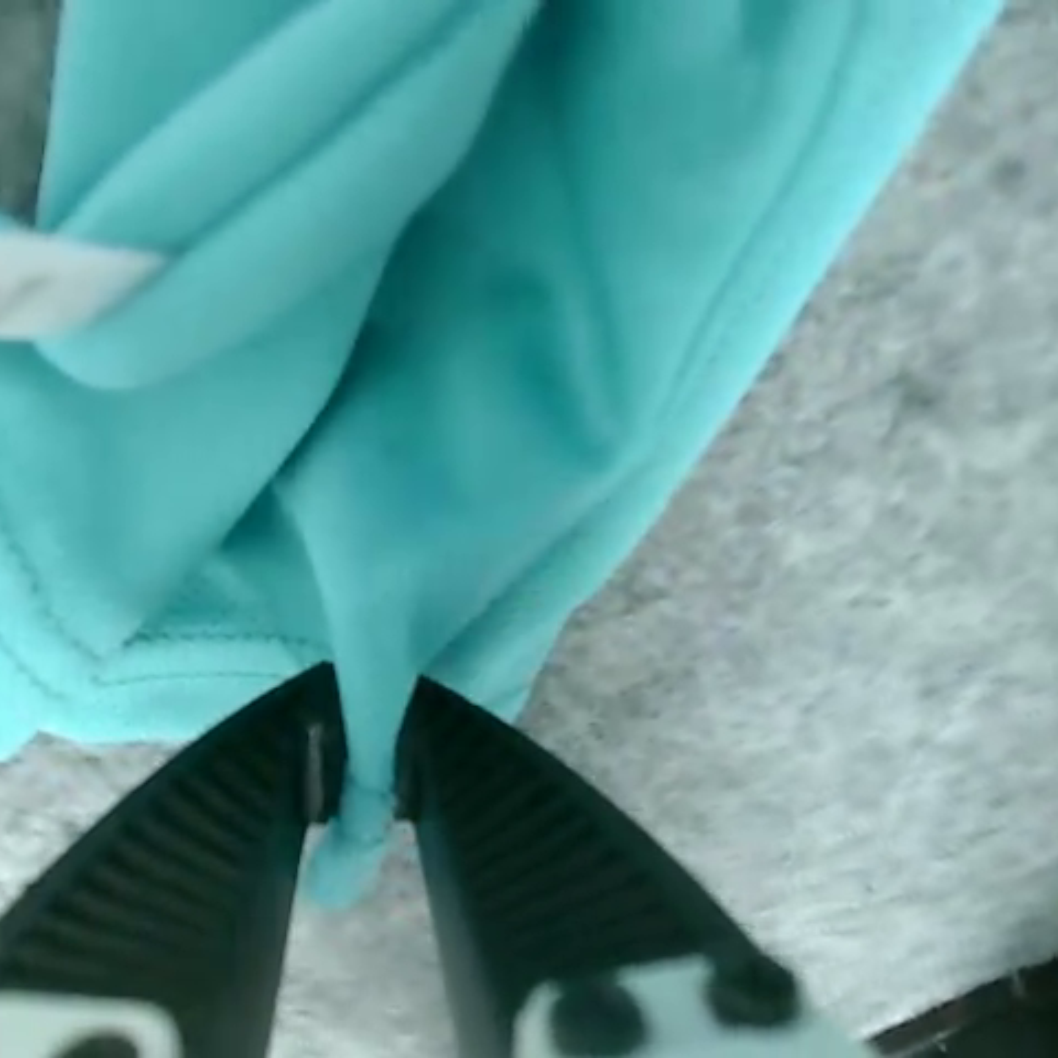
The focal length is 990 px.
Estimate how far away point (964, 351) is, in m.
0.13
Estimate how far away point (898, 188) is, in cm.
11.4
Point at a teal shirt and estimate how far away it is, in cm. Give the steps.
Location: (466, 333)
Edge pixels: (55, 73), (666, 499)
Span in the image = √((666 − 55)² + (499 − 73)²) = 745 px
Actual span ≈ 8.3 cm
Distance from the camera = focal length × actual span ÷ span in the image = 990 × 8.3 ÷ 745 = 11.0 cm
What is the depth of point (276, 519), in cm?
12.1
